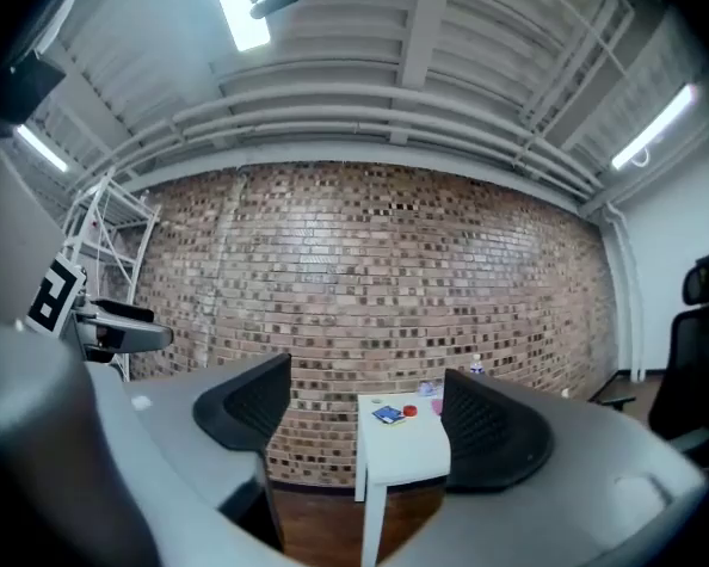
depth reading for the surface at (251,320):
987 millimeters
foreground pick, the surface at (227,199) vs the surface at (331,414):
the surface at (331,414)
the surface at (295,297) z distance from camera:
1025 millimeters
